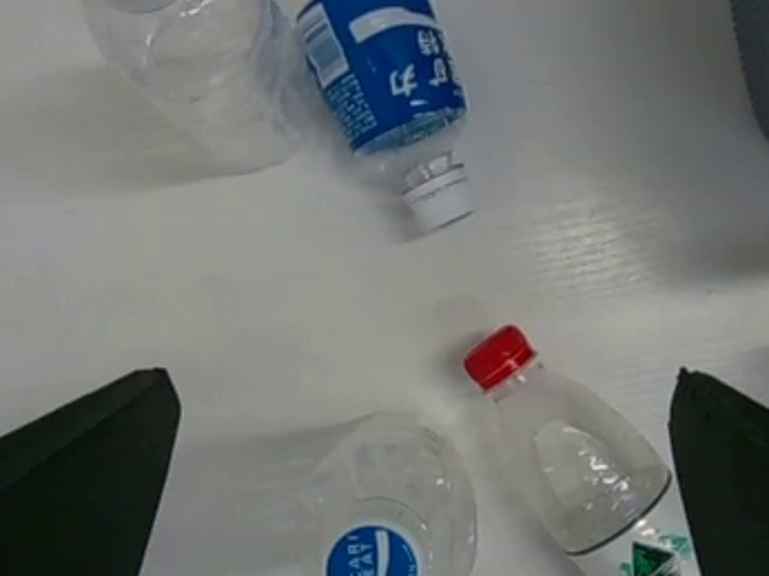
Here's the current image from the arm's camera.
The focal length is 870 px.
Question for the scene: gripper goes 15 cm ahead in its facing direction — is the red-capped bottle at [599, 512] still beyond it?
No.
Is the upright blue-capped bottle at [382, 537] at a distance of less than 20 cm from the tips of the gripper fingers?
Yes.
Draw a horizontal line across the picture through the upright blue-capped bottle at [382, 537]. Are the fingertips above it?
Yes.
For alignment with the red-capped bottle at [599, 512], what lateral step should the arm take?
7.2 cm right, approximately.
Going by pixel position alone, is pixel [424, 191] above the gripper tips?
Yes.
